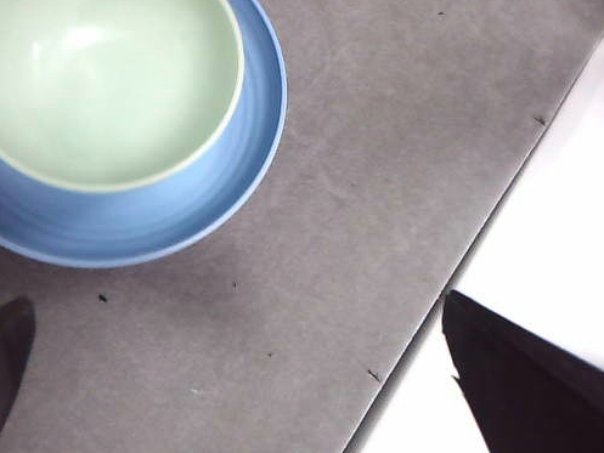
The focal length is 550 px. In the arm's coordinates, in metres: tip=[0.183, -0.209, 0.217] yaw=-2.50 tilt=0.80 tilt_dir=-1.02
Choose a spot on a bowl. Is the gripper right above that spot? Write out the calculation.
Bowl: at (100, 61)
Spot straight below the gripper: (210, 385)
Offset right in the picture: about -0.067 m
Offset up in the picture: about 0.167 m
Picture right, in the arm's axes = (cos(yaw), sin(yaw)) = (cos(-2.50), sin(-2.50)) = (-0.801, -0.598)
Picture up, in the arm's axes = (-sin(yaw), cos(yaw)) = (0.598, -0.801)
Move = offset right * picture right + offset up * picture up = -0.067 * (-0.801, -0.598) + 0.167 * (0.598, -0.801) = (0.154, -0.094) m
New position = tip + move = (0.183, -0.209) + (0.154, -0.094) = (0.337, -0.303) m
Length of the move = sqrt(0.154^2 + (-0.094)^2) = 0.180 m
Lined up (within 0.02 m)? 0.180 >= 0.02, so no
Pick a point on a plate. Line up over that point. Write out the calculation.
Plate: at (105, 219)
Spot straight below the gripper: (210, 385)
Offset right in the picture: about -0.059 m
Offset up in the picture: about 0.080 m
Picture right, in the arm's axes = (cos(yaw), sin(yaw)) = (cos(-2.50), sin(-2.50)) = (-0.801, -0.598)
Picture up, in the arm's axes = (-sin(yaw), cos(yaw)) = (0.598, -0.801)
Move = offset right * picture right + offset up * picture up = -0.059 * (-0.801, -0.598) + 0.080 * (0.598, -0.801) = (0.095, -0.029) m
New position = tip + move = (0.183, -0.209) + (0.095, -0.029) = (0.278, -0.238) m
Length of the move = sqrt(0.095^2 + (-0.029)^2) = 0.099 m
Lined up to begin with (within 0.02 m)? 0.099 >= 0.02, so no
